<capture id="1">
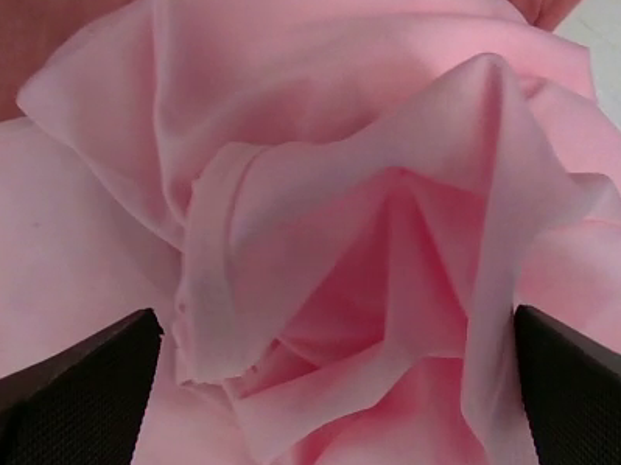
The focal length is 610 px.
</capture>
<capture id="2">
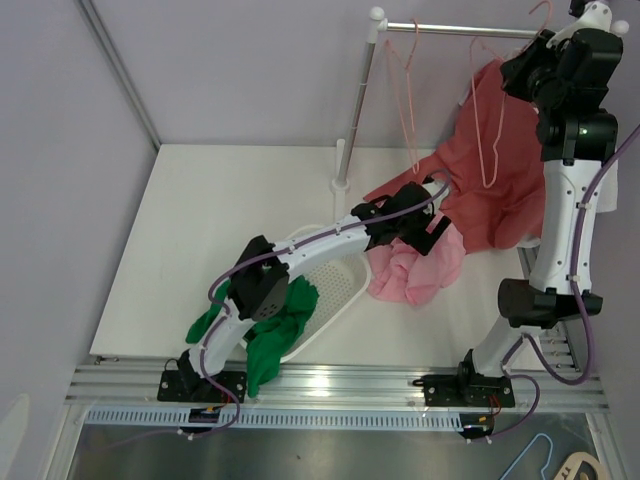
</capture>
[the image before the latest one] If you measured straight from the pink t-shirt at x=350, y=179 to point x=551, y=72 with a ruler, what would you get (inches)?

4.4 inches

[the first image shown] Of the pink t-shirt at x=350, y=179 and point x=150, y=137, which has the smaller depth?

The pink t-shirt at x=350, y=179

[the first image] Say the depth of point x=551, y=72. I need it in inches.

8.5 inches

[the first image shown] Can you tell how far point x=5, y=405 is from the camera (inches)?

3.5 inches

